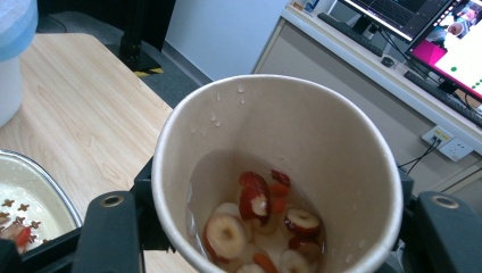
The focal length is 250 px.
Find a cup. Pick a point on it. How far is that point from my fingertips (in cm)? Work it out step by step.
Where the fingertips would meet: pixel (259, 151), depth: about 11.2 cm
Cup: pixel (284, 131), depth: about 12.0 cm
Forward = object depth - fingertip depth = 12.0 - 11.2 = 0.8 cm
Right of the fingertips: about 1.3 cm
Down from the fingertips: about -0.9 cm
Straight-line distance = sqrt(forward^2 + right^2 + down^2) = sqrt(0.8^2 + 1.3^2 + (-0.9)^2) = 1.8 cm
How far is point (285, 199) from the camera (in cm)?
12.9
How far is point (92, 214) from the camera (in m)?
0.061
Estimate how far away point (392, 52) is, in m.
1.629
